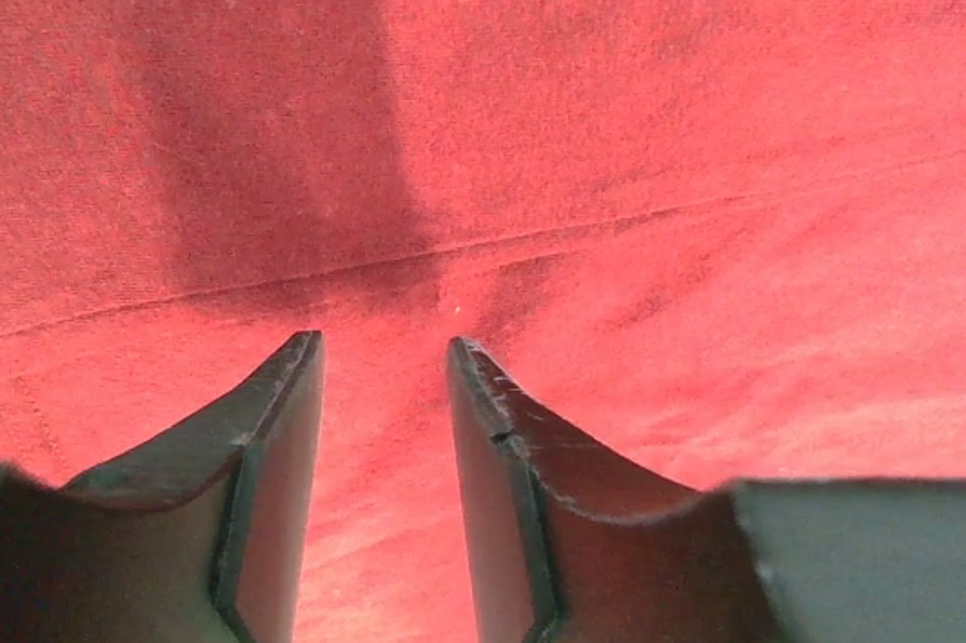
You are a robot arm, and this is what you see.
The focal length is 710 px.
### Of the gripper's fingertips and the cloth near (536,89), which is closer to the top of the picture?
The cloth near (536,89) is nearer the top of the picture than the gripper's fingertips.

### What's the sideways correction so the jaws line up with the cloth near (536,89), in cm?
I'd say 2.9cm to the right.

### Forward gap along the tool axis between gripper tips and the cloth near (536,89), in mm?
About 29mm, forward only.

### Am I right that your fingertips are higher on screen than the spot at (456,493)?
Yes.

